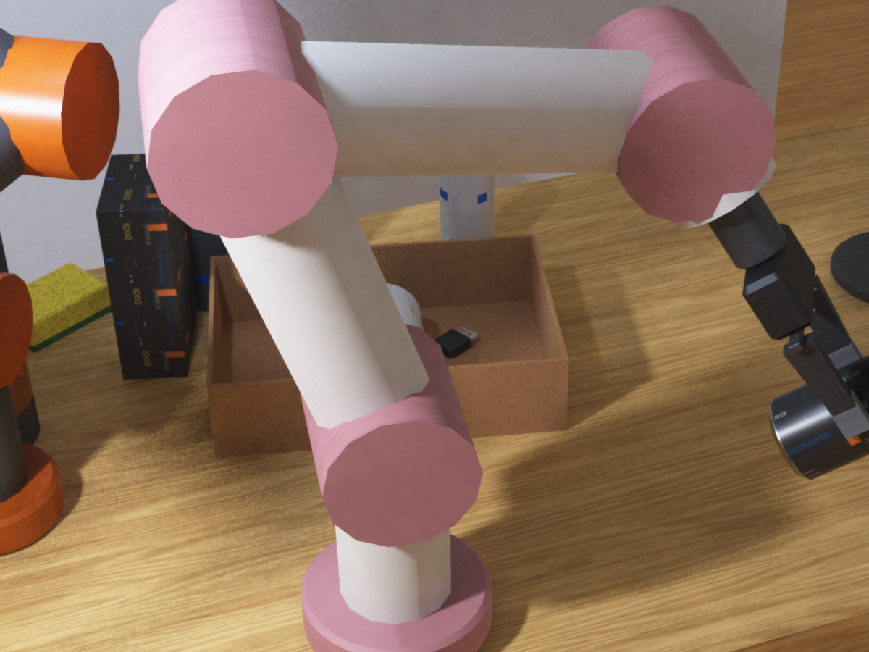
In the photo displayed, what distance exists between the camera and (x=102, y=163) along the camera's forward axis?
3.429ft

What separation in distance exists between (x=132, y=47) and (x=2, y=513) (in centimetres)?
68.6

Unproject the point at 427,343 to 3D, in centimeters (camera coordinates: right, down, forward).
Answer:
(-0.5, 1.2, 115.8)

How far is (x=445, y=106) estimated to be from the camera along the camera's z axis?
39.48 inches

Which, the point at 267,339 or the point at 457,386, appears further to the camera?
the point at 267,339

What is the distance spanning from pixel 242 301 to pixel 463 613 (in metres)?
0.466

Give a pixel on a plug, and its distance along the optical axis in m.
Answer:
[456, 341], 1.505 m

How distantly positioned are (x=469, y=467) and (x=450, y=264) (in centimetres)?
47.6

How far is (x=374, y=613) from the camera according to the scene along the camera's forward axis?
118.6 cm

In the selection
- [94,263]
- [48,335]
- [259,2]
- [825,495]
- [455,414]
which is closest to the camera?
[259,2]

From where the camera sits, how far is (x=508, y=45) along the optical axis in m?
1.968

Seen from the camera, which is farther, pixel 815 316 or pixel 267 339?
pixel 267 339

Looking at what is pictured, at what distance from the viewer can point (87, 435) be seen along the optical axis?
4.690 feet

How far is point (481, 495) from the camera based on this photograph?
53.28 inches

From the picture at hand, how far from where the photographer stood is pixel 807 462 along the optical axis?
1203 millimetres

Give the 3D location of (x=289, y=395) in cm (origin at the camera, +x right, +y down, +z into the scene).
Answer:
(-12.0, 5.7, 137.0)

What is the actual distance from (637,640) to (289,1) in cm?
91.7

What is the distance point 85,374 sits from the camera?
4.925 ft

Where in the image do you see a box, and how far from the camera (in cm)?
(145,273), 142.8 cm
